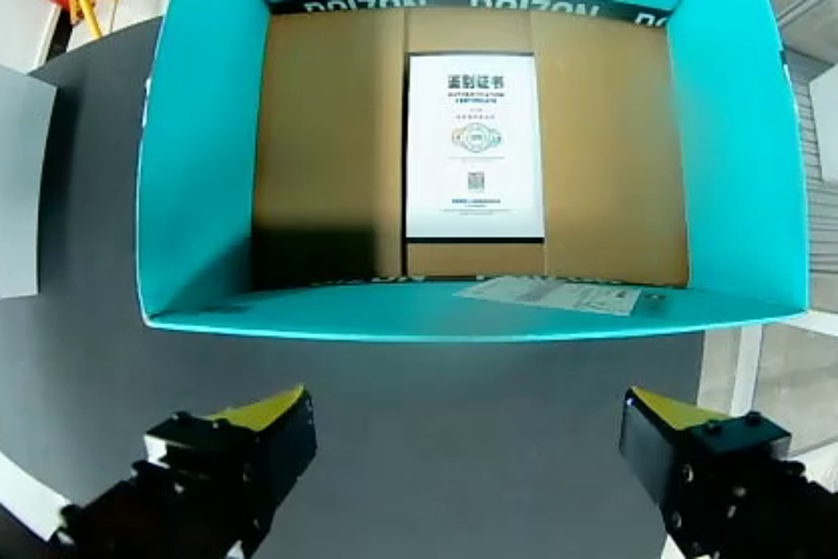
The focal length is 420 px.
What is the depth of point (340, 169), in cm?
34.2
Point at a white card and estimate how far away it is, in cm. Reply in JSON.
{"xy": [475, 177], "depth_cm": 34.5}
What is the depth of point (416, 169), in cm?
34.4
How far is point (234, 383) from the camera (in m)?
0.347
